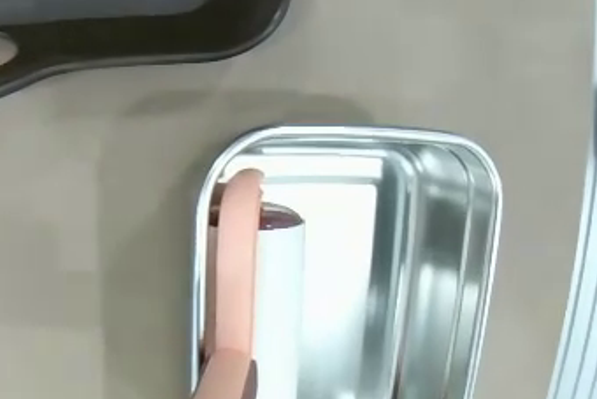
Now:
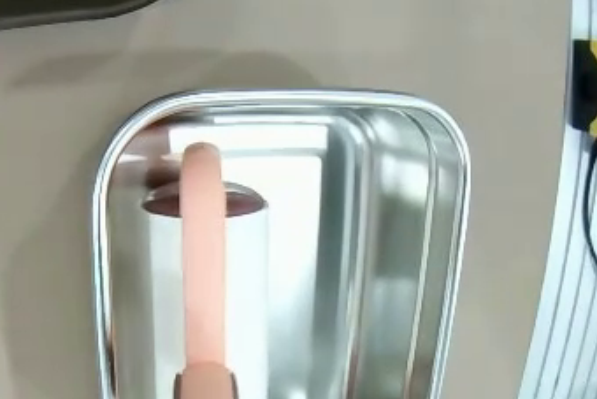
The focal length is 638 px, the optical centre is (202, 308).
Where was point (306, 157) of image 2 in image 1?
[363, 185]
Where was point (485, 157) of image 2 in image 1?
[516, 190]
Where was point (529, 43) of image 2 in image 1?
[558, 90]
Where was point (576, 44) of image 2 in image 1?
out of view
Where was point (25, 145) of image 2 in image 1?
[132, 163]
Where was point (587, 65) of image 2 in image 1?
out of view
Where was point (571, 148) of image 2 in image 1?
out of view
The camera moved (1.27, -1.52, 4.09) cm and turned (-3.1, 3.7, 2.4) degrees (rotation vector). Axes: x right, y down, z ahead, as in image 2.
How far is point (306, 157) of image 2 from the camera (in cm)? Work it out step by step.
Match in image 1: (363, 185)
Lens distortion: too large to triangulate
Estimated depth ~ 24.0 cm
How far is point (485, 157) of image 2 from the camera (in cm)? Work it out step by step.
Match in image 1: (516, 190)
Lens distortion: too large to triangulate
Estimated depth ~ 27.0 cm
